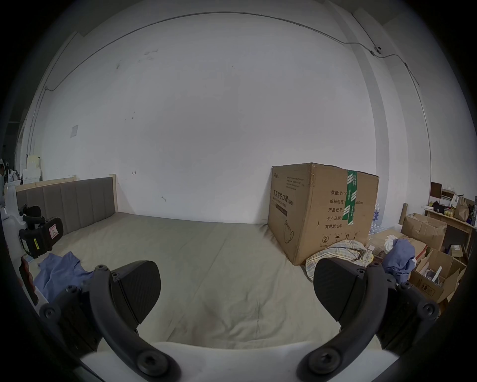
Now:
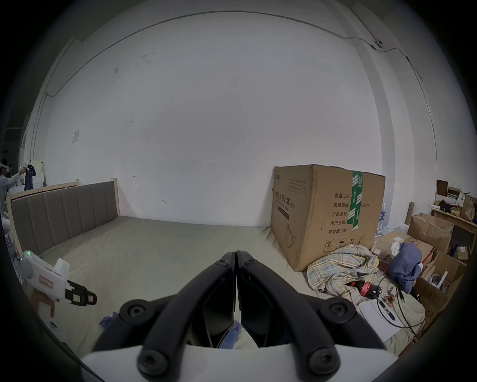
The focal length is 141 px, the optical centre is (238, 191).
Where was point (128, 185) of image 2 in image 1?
[126, 181]
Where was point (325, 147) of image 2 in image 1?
[321, 149]
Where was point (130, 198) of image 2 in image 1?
[128, 195]
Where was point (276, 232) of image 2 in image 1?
[274, 229]
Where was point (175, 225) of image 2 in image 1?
[174, 222]
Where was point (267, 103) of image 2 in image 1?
[266, 105]
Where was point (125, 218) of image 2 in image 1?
[122, 214]
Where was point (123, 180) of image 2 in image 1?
[122, 176]
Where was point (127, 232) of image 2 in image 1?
[125, 228]
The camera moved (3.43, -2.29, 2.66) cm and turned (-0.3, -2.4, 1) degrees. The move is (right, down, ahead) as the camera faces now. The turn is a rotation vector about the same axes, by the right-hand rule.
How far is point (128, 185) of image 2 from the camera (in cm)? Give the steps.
Match in image 1: (126, 181)
Lens distortion: too large to triangulate
Depth ≈ 109.6 cm
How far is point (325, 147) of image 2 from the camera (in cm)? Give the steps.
Match in image 1: (321, 149)
Lens distortion: too large to triangulate
Depth ≈ 107.6 cm
